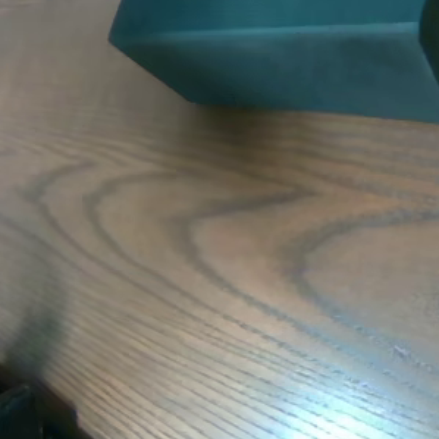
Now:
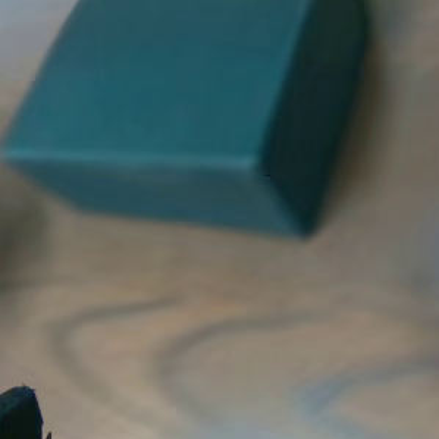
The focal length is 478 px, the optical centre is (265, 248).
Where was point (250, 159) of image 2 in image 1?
[412, 23]
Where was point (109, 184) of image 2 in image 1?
[231, 66]
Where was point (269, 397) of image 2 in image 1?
[409, 302]
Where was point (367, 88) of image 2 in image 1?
out of view
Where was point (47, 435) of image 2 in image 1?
[176, 326]
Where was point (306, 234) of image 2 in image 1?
out of view
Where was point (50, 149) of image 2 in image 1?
[168, 27]
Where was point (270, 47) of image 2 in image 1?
out of view
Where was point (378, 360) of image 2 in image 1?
out of view
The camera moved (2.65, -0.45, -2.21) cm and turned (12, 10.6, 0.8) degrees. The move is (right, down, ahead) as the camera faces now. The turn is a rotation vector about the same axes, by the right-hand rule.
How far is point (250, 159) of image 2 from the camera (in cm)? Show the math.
Match in image 1: (412, 23)
Lens distortion: small
With the camera's turn undone = (412, 23) rotated by (-12, -10.6, -0.8) degrees = (310, 140)
Parallax in x = 310 - 250 = 60 px
Pixels from centre = 310 - 265 = 45 px
Depth = (focal length * move right - pixels from centre * move ahead) / parallax = (478 * 2.65 - 45 * (-2.21)) / 60 = (1266.7 - (-99.45)) / 60 = 1366.15 / 60 = 22.8 cm
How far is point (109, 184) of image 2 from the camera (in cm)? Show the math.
Match in image 1: (231, 66)
Lens distortion: small
With the camera's turn undone = (231, 66) rotated by (-12, -10.6, -0.8) degrees = (142, 171)
Parallax in x = 142 - 109 = 33 px
Pixels from centre = 142 - 265 = -123 px
Depth = (focal length * move right - pixels from centre * move ahead) / parallax = (478 * 2.65 - (-123) * (-2.21)) / 33 = (1266.7 - 271.83) / 33 = 994.87 / 33 = 30.1 cm
